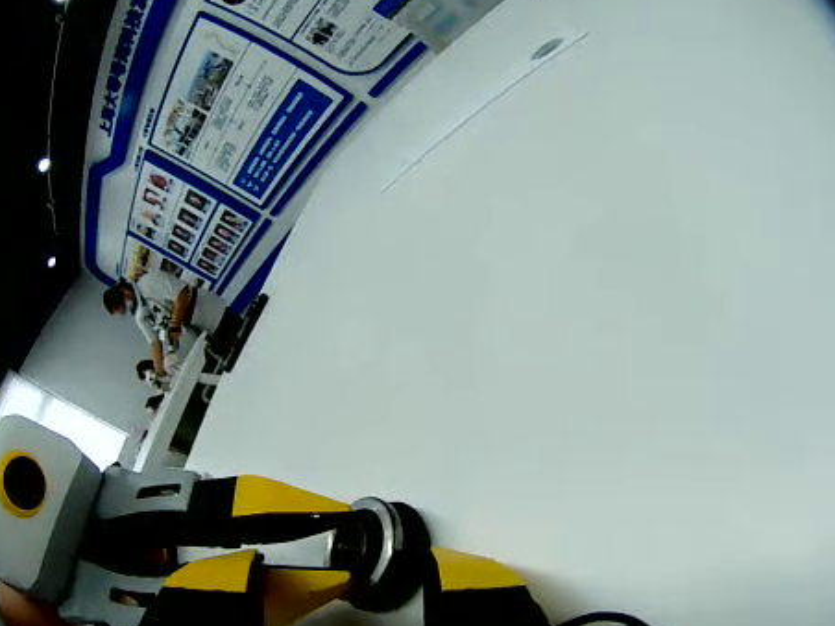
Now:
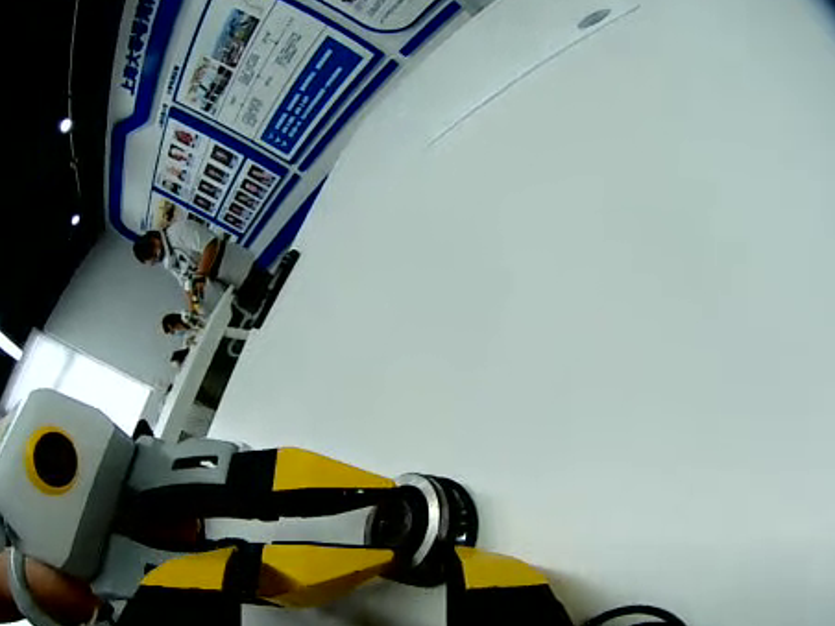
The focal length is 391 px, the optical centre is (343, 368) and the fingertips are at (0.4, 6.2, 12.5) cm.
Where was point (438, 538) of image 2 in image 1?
[393, 557]
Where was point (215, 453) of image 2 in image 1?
[177, 481]
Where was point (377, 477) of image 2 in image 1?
[333, 502]
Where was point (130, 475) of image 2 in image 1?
[97, 503]
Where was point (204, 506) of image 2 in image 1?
[167, 534]
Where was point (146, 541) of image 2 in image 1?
[113, 568]
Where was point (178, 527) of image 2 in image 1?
[144, 554]
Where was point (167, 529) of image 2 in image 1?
[133, 555]
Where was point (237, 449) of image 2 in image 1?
[199, 478]
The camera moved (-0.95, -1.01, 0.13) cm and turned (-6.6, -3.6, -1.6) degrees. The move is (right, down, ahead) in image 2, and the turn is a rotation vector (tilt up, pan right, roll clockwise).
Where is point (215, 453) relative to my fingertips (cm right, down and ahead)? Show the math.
Same point in image 1: (177, 481)
Lens distortion: too large to triangulate
Estimated depth ~ 16.3 cm
Right of the camera ~ -5.7 cm
Down from the camera ~ 3.7 cm
Offset = (right, down, depth) - fingertips = (-5.7, 3.7, 16.3) - (0.4, 6.2, 12.5) = (-6.1, -2.5, 3.8) cm
Between the fingers? no
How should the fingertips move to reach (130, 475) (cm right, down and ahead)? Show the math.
Same point in image 1: (97, 503)
Lens distortion: too large to triangulate
Estimated depth ~ 15.2 cm
Right of the camera ~ -9.6 cm
Down from the camera ~ 4.8 cm
Offset = (right, down, depth) - fingertips = (-9.6, 4.8, 15.2) - (0.4, 6.2, 12.5) = (-10.0, -1.4, 2.7) cm
Between the fingers? no
